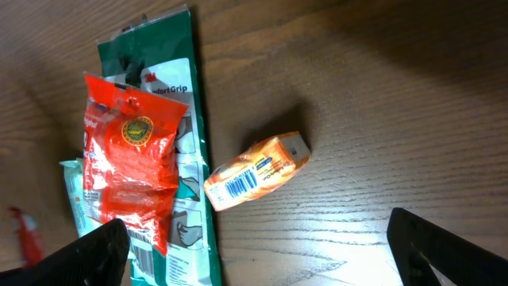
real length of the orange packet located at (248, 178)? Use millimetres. Roughly 83 mm
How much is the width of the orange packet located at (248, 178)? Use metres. Roughly 0.032 m
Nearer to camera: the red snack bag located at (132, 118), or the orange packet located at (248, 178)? The orange packet
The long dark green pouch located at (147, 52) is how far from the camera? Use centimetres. Roughly 25.1 cm
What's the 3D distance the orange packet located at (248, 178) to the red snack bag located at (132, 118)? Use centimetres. Roughly 12.0 cm
